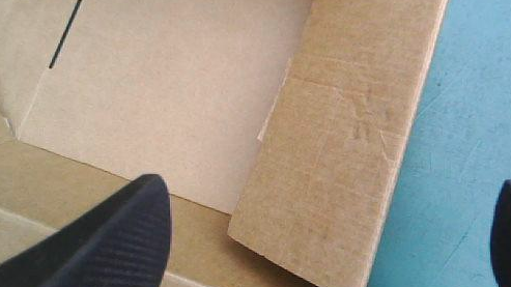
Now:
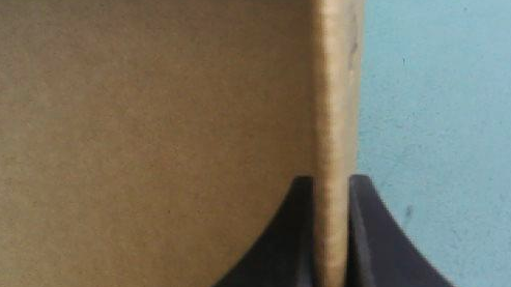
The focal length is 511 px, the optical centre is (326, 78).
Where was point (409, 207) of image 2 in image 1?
out of view
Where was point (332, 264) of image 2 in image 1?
moved
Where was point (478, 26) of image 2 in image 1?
out of view
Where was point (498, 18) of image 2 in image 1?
out of view
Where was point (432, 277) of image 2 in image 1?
on the gripper
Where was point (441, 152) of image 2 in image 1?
out of view
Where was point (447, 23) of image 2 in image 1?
out of view
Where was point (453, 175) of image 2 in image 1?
out of view
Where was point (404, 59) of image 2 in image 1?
out of view
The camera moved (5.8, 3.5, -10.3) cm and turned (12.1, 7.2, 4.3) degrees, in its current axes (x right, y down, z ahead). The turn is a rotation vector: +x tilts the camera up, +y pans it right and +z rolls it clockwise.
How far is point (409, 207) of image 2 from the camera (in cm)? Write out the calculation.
Same point in image 1: out of view, so can't triangulate
Depth ≈ 44.7 cm
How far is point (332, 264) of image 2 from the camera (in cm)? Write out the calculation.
Same point in image 1: it moved, so can't triangulate
Depth ≈ 8.9 cm
